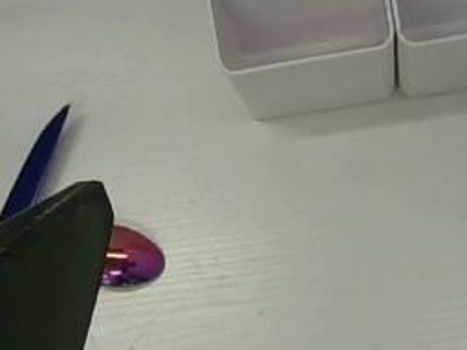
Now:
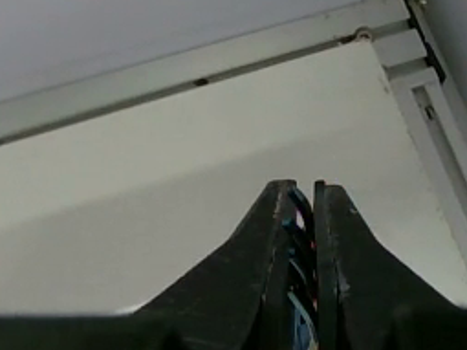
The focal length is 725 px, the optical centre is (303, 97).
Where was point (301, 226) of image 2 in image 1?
on the gripper
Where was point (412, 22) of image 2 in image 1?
out of view
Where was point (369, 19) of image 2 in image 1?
out of view
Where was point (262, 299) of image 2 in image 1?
on the gripper
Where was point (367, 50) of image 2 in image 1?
out of view
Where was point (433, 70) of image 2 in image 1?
out of view
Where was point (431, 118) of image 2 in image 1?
out of view
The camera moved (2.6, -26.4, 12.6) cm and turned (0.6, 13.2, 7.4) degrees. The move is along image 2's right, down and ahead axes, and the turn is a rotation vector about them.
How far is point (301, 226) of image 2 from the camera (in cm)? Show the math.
In image 1: it moves with the camera, so can't triangulate
Estimated depth ~ 11.6 cm
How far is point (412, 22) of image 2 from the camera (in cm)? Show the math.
In image 1: out of view, so can't triangulate
Estimated depth ~ 48.4 cm
